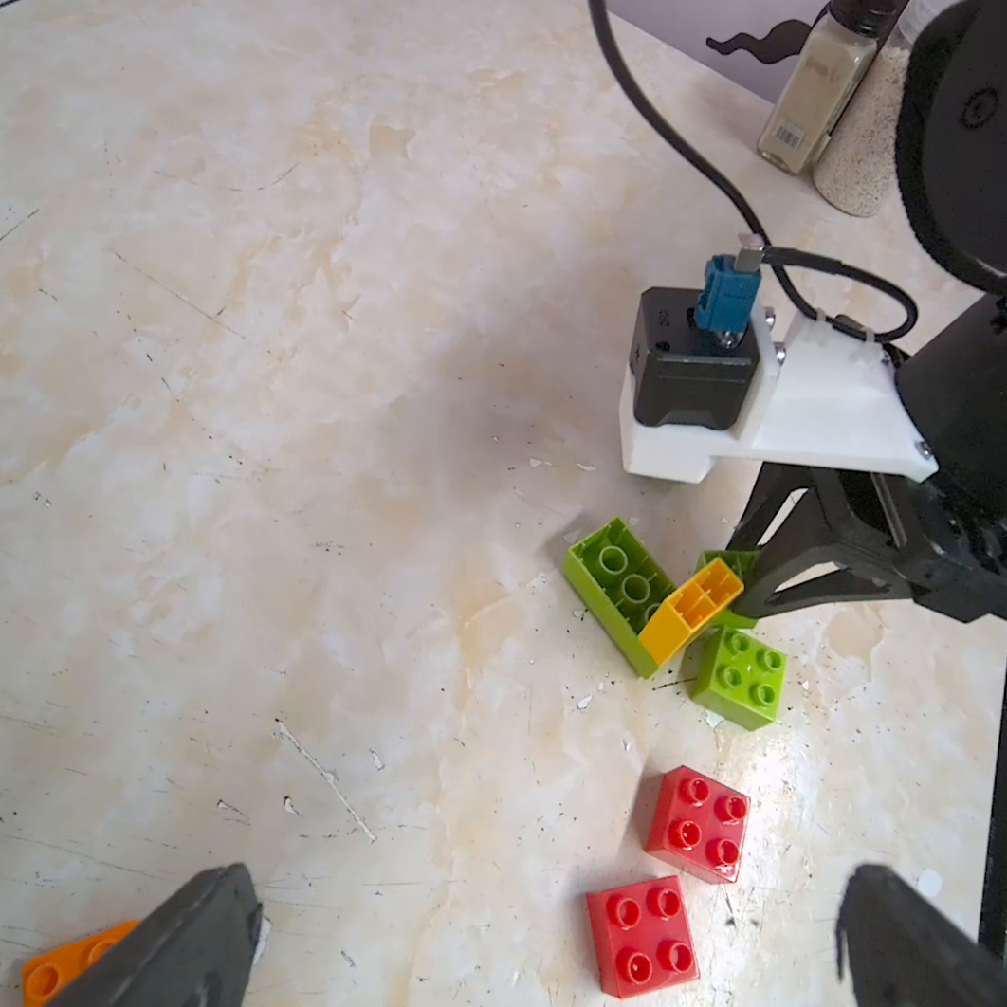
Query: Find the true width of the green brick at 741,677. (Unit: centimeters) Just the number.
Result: 3.7
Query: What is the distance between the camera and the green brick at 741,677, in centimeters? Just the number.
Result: 27.8
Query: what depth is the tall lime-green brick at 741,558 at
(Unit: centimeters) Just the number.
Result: 27.1
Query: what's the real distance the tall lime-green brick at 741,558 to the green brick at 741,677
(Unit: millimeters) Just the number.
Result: 49
